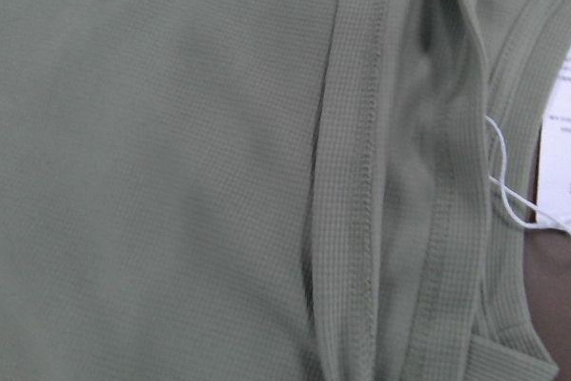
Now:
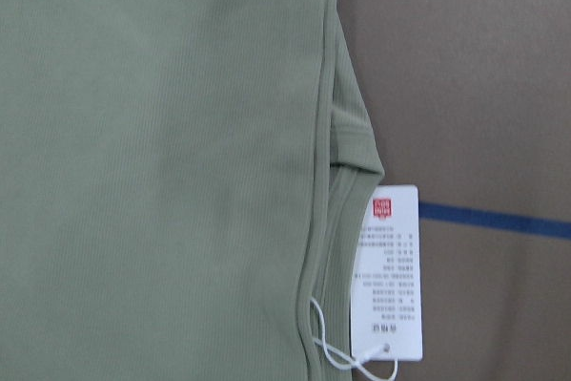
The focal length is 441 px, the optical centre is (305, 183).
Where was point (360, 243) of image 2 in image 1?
[562, 77]
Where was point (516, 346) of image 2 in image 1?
out of view
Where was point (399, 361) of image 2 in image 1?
out of view
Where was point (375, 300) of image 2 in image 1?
out of view
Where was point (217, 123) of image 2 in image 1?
out of view
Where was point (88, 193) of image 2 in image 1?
out of view
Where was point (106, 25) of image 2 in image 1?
out of view
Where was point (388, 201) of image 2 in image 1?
out of view
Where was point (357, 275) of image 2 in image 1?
[554, 117]
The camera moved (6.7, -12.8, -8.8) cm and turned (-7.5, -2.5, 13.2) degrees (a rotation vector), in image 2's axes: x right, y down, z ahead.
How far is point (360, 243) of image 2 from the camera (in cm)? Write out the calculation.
Same point in image 1: (562, 77)
Lens distortion: small
Corrected for the turn = (562, 77) rotated by (7.5, 2.5, -13.2) degrees = (562, -54)
Disparity in y = -54 - 243 = -297 px
Pixels from centre = -54 - 183 = -237 px
Depth = (focal length · move down - pixels from centre · move ahead) / disparity = (441 · (-12.8) - (-237) · (-8.8)) / (-297) = (-5644.8 - 2085.6) / (-297) = -7730.4 / (-297) = 26.0 cm
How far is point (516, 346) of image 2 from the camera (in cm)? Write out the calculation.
Same point in image 1: out of view, so can't triangulate
Depth by eye ≈ 24.4 cm
